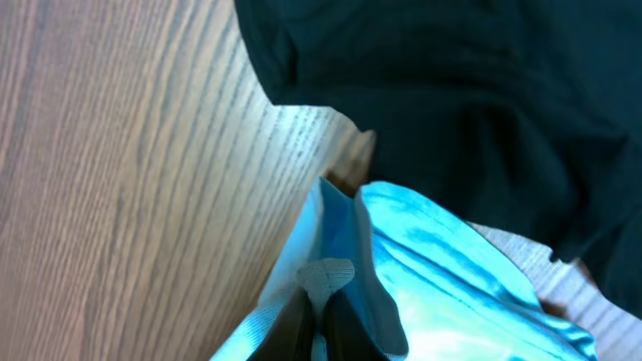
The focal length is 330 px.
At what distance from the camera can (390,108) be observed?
0.487ft

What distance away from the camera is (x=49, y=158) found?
23.3cm

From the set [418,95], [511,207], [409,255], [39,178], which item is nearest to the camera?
[418,95]

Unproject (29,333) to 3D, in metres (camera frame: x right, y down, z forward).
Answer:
(-0.256, 0.137, 0.287)

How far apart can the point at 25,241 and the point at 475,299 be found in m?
0.338

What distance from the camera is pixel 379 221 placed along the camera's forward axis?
20.0 centimetres

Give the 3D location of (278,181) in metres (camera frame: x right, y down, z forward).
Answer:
(-0.026, 0.001, 0.212)

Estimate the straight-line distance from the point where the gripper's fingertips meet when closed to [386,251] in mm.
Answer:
119

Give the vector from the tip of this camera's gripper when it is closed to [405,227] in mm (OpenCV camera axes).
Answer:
(54, -5, 107)

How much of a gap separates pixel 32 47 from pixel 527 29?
0.971ft

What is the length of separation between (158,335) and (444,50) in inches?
11.57

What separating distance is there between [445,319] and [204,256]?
0.172 m

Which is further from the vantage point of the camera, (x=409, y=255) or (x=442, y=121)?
(x=409, y=255)

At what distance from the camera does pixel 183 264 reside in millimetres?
242

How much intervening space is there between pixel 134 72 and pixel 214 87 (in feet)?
0.176

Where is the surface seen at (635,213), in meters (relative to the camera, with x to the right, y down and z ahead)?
(0.161, 0.017, 0.164)

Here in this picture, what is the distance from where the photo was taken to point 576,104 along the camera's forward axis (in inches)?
6.08

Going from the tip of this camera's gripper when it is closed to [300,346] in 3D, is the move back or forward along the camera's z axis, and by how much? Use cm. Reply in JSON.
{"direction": "back", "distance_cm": 3.6}

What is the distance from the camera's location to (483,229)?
201 mm

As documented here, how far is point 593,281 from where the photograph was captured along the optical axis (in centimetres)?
20.1

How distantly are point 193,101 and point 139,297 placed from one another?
6.49 inches

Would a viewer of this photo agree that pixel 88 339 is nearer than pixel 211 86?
No

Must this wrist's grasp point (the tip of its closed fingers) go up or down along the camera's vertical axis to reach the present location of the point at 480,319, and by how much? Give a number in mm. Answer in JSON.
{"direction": "down", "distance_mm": 54}

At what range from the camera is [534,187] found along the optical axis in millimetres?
171

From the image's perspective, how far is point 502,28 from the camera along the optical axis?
165 millimetres

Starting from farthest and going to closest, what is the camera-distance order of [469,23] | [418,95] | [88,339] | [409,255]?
[88,339], [409,255], [469,23], [418,95]
